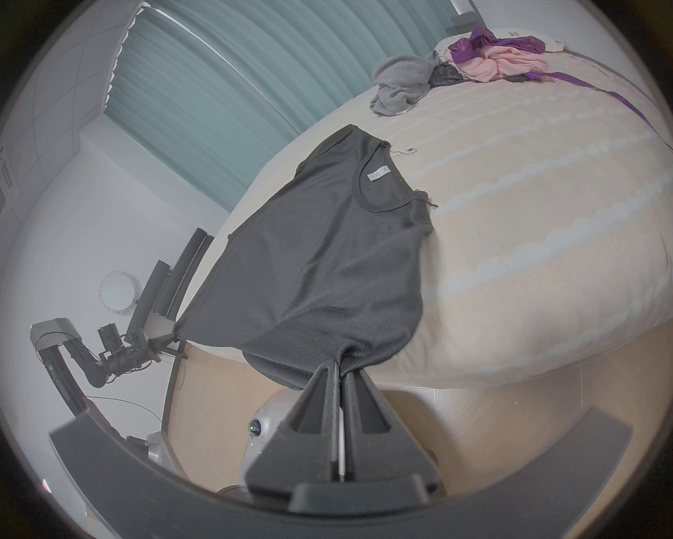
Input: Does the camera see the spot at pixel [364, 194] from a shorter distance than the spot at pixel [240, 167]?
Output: yes
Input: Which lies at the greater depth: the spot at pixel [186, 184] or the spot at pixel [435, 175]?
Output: The spot at pixel [186, 184] is further.
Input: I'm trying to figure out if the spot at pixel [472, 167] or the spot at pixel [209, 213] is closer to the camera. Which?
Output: Looks like the spot at pixel [472, 167].
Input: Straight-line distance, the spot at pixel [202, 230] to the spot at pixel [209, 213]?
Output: Somewhere around 0.38 m.
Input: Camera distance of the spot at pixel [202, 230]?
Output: Estimated at 2.04 m.
